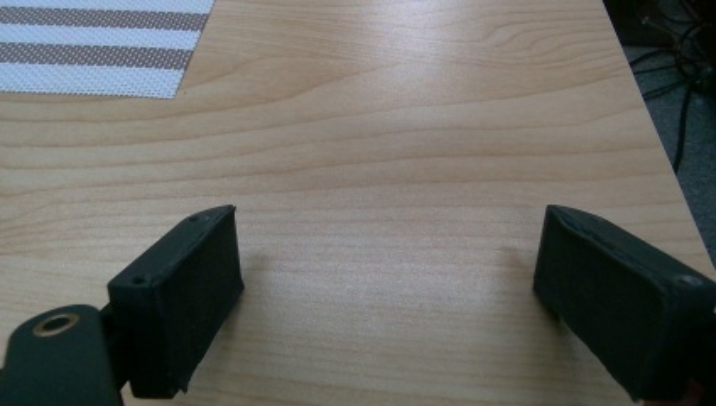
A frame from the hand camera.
Query: Looking at this photo, is the surface at (610, 312) farther from the camera than the surface at (473, 63)?
[A] No
[B] Yes
Result: A
Query: what depth is the surface at (196, 317) at
[A] 6.9 cm
[B] 3.3 cm
Result: A
Query: Can you see whether the surface at (561, 75) or the surface at (461, 176) is farther from the camera?
[A] the surface at (561, 75)
[B] the surface at (461, 176)
Result: A
Query: Looking at this photo, what's the depth of the surface at (661, 215)?
[A] 11.1 cm
[B] 47.9 cm
[C] 23.1 cm
Result: A
Query: Estimate how far from the lens the surface at (152, 176) is.
[A] 81.2 cm
[B] 42.7 cm
[C] 11.9 cm
[D] 22.5 cm
Result: C
